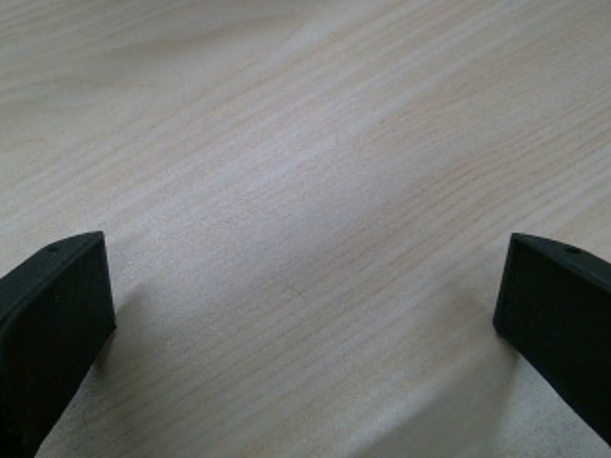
**Which is the closer of the two, pixel 455,33 or pixel 136,180?
[A] pixel 455,33 [B] pixel 136,180**
[B]

**please estimate depth for pixel 151,289
[A] 100 mm [B] 763 mm [C] 197 mm [D] 388 mm**
[A]

**farther from camera: pixel 279,138 than pixel 48,399?
[A] Yes [B] No**
[A]

**camera to pixel 249,344 distance pls
[A] 46 mm [B] 204 mm [C] 97 mm**
[C]

**From the viewpoint of this shot, is pixel 338,212 under 50 mm away?
[A] Yes [B] No**
[B]

**What is the distance between pixel 455,33 and pixel 48,399, measured point to point?
[A] 280 mm [B] 159 mm**
[B]

